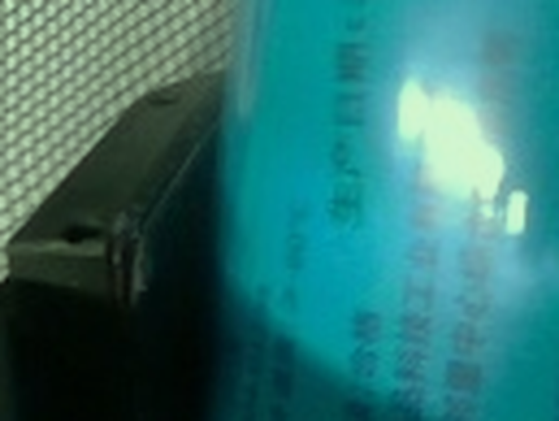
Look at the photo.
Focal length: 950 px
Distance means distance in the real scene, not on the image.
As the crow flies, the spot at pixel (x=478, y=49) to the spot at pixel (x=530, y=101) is 5 millimetres.
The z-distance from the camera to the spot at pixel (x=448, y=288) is 64 millimetres.
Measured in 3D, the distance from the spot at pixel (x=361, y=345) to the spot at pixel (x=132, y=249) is 19 millimetres.
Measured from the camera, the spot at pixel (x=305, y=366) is 69 millimetres away.
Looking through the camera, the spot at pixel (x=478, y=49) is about 60 millimetres away.
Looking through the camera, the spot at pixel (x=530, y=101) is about 59 millimetres away.
